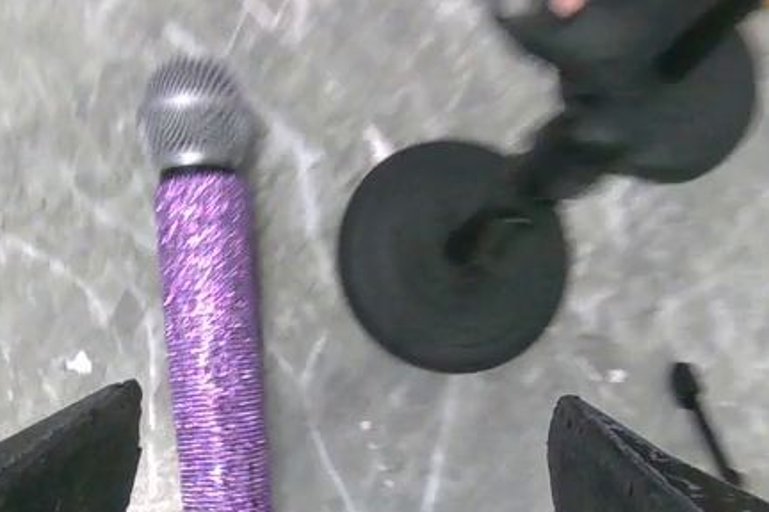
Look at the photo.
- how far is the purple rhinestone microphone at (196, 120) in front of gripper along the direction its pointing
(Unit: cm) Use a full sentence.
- Looking down the gripper's axis, the fingertips are behind the purple rhinestone microphone at (196, 120) by 19.3 centimetres.
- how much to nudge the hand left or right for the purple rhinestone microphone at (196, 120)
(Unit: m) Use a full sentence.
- The sideways correction needed to align the end effector with the purple rhinestone microphone at (196, 120) is 0.073 metres to the left.
